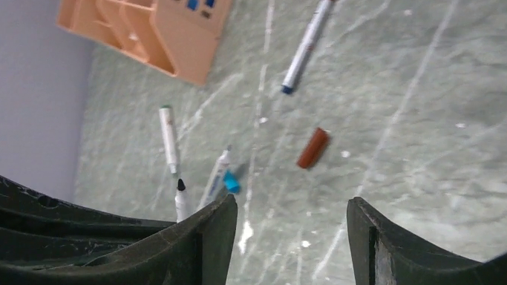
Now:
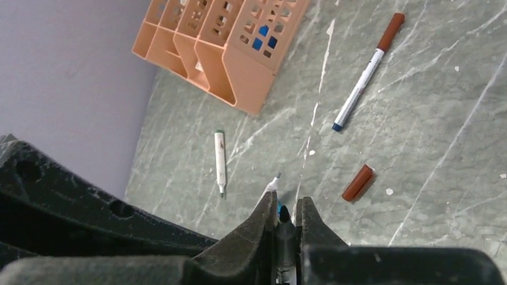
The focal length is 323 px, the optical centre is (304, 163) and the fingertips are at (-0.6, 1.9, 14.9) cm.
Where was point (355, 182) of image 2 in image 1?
[309, 148]
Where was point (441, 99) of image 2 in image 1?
[393, 48]
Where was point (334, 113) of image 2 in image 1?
[283, 75]
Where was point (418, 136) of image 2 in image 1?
[371, 91]
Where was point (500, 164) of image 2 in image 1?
[457, 113]
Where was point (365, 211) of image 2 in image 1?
[322, 177]
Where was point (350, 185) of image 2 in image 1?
[304, 151]
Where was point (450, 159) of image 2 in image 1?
[406, 113]
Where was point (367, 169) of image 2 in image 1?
[321, 132]
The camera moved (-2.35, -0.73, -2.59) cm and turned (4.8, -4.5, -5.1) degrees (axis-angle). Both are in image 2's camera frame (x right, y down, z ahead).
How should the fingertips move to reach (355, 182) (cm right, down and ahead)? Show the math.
Same point in image 1: (309, 148)
Lens distortion: small
Corrected for the turn = (309, 148) rotated by (-4.8, 4.5, 5.1) degrees = (335, 177)
Shift in x = 335 - 355 = -20 px
Pixels from centre = 335 - 304 = 31 px
Depth = (focal length * move right - pixels from centre * move ahead) / shift = (323 * (-2.35) - 31 * (-2.59)) / (-20) = (-759.05 - (-80.29)) / (-20) = -678.76 / (-20) = 33.9 cm
Right of the camera = (x - centre x) * depth / focal length = (355 - 304) * 33.9 / 323 = 5.4 cm
Down from the camera = (y - centre y) * depth / focal length = (182 - 163) * 33.9 / 323 = 2.0 cm
From the fingertips = (right, down, depth) - fingertips = (5.4, 2.0, 33.9) - (-0.6, 1.9, 14.9) = (6.0, 0.1, 19.0) cm
Is that point where the fingertips would close? no
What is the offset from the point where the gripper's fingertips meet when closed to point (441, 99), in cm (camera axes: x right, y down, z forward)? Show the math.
Same point in image 1: (393, 48)
Lens distortion: small
Corrected for the turn = (393, 48) rotated by (-4.8, 4.5, 5.1) degrees = (427, 84)
Shift in y = 84 - 99 = -15 px
Pixels from centre = 84 - 163 = -79 px
Depth = (focal length * move down - pixels from centre * move ahead) / shift = (323 * (-0.73) - (-79) * (-2.59)) / (-15) = (-235.79 - 204.61) / (-15) = -440.4 / (-15) = 29.4 cm
Right of the camera = (x - centre x) * depth / focal length = (441 - 304) * 29.4 / 323 = 12.5 cm
Down from the camera = (y - centre y) * depth / focal length = (99 - 163) * 29.4 / 323 = -5.8 cm
From the fingertips = (right, down, depth) - fingertips = (12.5, -5.8, 29.4) - (-0.6, 1.9, 14.9) = (13.1, -7.7, 14.5) cm
Is that point where the fingertips would close? no
